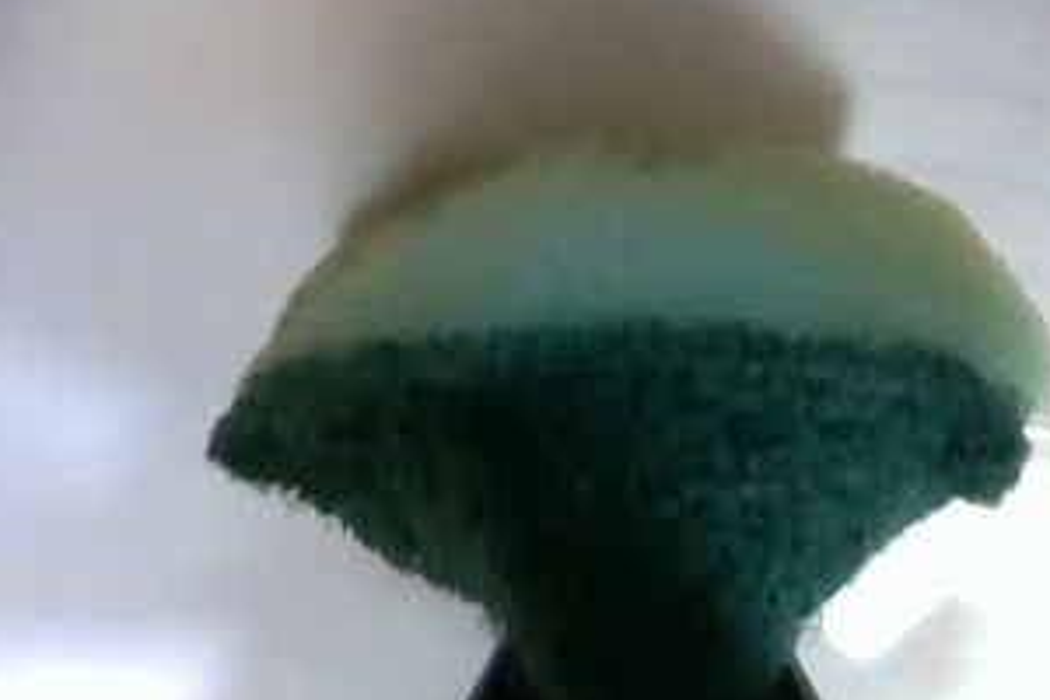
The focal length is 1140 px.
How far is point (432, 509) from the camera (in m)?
0.073
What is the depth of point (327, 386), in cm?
7.4
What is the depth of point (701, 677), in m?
0.071
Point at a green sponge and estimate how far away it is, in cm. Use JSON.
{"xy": [656, 369], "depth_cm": 6.9}
